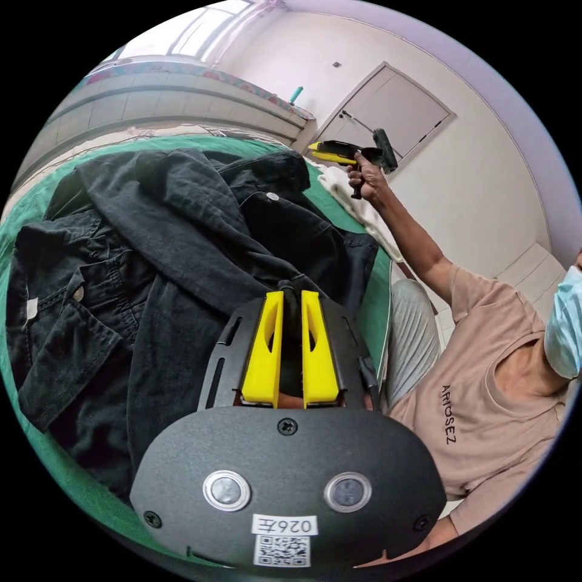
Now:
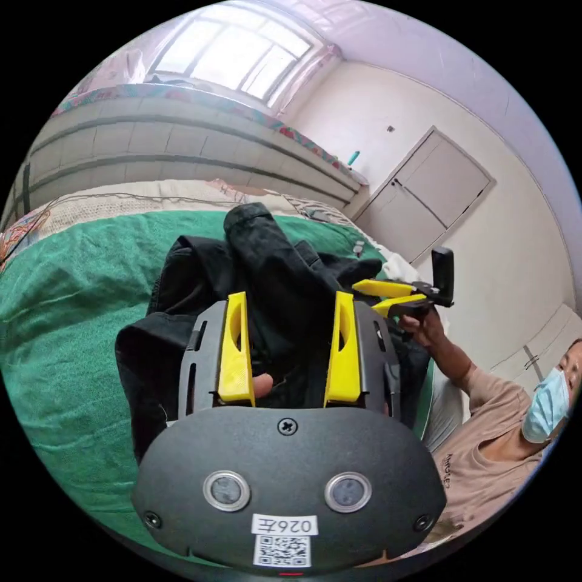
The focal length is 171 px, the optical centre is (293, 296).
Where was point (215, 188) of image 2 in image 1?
[124, 133]
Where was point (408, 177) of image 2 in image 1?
[357, 109]
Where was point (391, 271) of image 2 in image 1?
[328, 181]
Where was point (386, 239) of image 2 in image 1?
hidden
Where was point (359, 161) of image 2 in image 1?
[303, 97]
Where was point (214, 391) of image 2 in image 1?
on the gripper
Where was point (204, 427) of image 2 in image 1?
on the gripper
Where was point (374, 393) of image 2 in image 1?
on the gripper
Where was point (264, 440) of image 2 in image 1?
on the gripper
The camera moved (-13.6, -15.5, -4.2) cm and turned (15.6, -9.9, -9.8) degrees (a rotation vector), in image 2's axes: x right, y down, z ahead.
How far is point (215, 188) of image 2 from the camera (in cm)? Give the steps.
Same point in image 1: (124, 133)
Lens distortion: too large to triangulate
Depth by eye ≈ 45.2 cm
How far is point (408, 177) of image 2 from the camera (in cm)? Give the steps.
Same point in image 1: (357, 109)
Lens distortion: too large to triangulate
Depth by eye ≈ 162.0 cm
